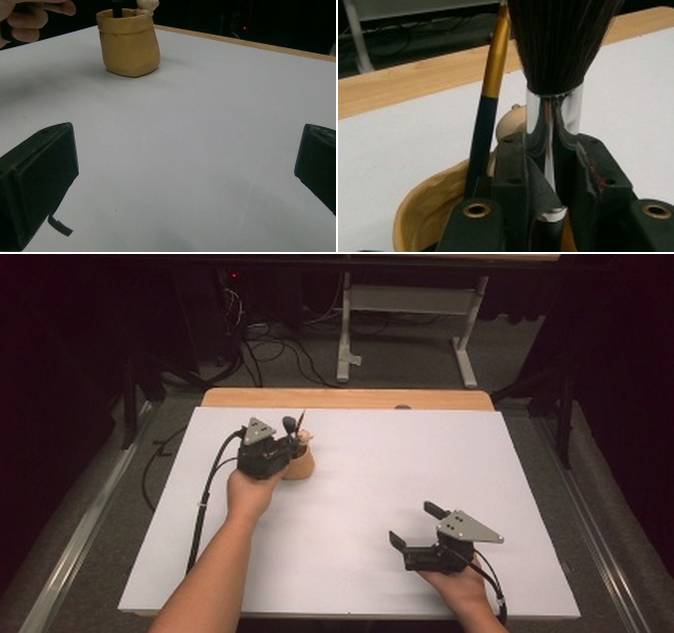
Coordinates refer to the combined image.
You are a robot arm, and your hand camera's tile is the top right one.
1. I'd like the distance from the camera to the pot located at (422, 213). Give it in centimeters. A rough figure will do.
13
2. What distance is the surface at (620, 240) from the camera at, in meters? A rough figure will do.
0.07
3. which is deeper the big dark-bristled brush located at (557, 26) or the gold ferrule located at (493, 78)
gold ferrule
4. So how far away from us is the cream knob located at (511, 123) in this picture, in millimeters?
113
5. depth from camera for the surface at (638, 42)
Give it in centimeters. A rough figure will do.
41
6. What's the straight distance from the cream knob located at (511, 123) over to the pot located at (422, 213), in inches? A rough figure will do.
2
